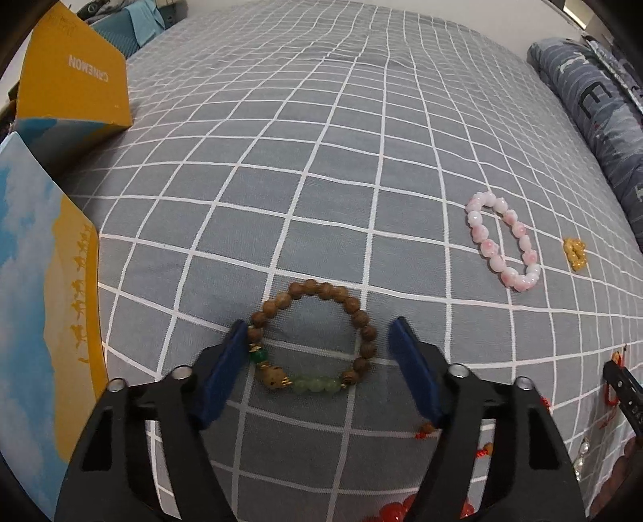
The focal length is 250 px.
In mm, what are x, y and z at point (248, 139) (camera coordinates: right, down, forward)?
(-60, -104, 182)

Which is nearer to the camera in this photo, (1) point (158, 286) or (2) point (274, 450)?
(2) point (274, 450)

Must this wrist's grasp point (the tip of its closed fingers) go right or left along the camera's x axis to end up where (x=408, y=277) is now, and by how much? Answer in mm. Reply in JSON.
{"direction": "right", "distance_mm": 49}

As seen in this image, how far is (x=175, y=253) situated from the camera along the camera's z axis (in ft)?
0.43

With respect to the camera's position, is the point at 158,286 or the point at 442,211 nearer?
the point at 158,286

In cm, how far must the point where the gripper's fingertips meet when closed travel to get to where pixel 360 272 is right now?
3.8

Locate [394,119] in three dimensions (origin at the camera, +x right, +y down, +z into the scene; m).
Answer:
(0.075, -0.147, 0.211)

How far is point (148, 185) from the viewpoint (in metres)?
0.16

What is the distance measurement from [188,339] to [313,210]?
10.5cm

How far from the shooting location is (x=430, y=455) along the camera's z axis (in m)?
0.09

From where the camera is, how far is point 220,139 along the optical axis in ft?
0.60

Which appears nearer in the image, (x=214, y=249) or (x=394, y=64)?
(x=214, y=249)

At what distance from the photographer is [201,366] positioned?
0.07m

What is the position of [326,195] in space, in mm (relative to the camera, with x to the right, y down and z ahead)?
(4, -45, 156)

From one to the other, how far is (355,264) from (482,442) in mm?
131

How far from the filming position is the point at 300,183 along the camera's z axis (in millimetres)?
160

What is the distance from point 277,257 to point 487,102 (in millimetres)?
449

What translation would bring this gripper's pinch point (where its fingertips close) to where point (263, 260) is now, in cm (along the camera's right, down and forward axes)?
(-3.1, -3.7, 0.3)

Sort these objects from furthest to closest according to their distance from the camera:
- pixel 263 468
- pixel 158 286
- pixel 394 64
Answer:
pixel 394 64
pixel 158 286
pixel 263 468

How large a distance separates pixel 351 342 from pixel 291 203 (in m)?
0.09

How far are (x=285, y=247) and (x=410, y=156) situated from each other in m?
0.13

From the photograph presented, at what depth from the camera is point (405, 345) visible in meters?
0.09

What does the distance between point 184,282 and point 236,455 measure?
9.7 cm

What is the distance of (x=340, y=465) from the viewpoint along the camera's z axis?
0.293ft

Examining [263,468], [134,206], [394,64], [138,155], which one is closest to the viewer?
[263,468]

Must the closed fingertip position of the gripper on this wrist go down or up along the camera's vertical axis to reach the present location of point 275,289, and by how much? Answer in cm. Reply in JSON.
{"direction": "up", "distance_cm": 2.2}

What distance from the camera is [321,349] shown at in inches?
4.46
